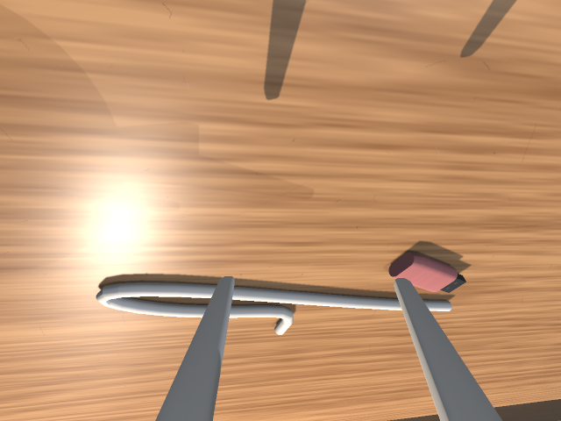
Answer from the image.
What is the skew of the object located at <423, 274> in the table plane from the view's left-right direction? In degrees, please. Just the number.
35
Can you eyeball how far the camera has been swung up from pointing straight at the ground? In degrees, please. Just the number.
47
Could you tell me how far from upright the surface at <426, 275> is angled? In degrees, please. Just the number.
90
